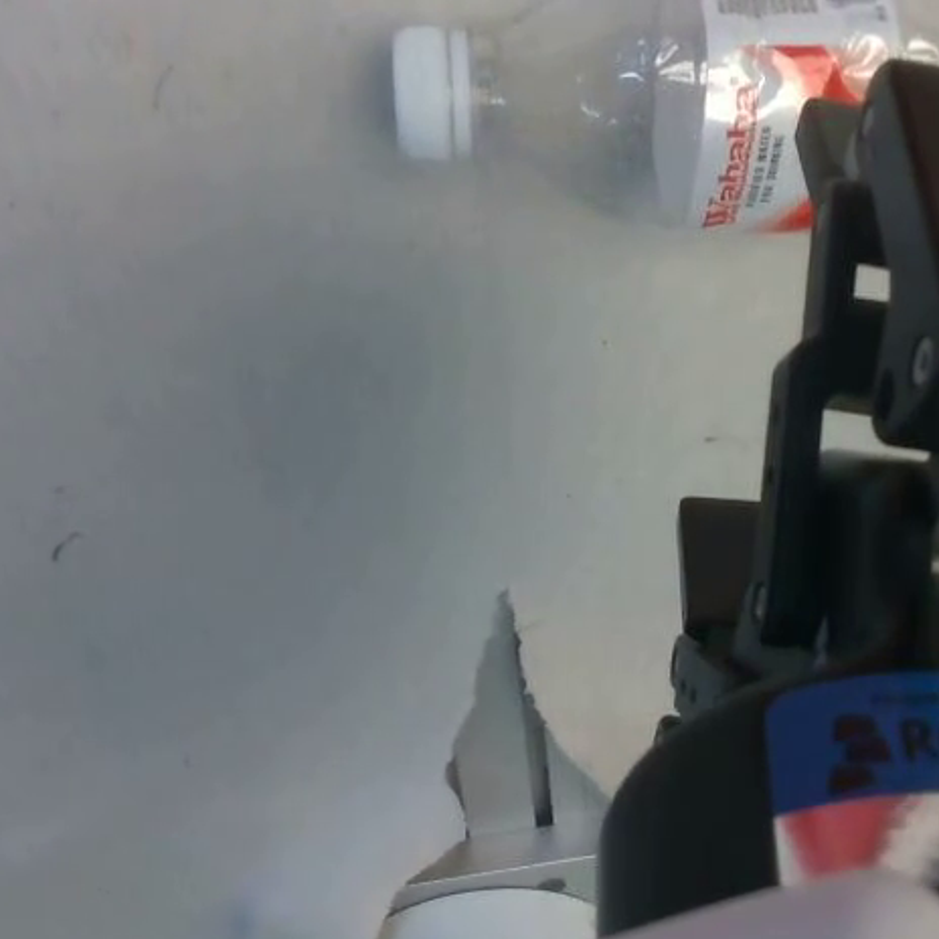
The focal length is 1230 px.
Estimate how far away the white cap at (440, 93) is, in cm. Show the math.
True size ≈ 1.8 cm
Opposite edges: (395, 93), (472, 93)
Apparent size = 472 − 395 = 77 px
Depth = focal length × true size / apparent size = 1230 × 1.8 / 77 = 28.8 cm
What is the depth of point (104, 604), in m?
0.445
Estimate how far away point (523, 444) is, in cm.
42.9
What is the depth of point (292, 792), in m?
0.531
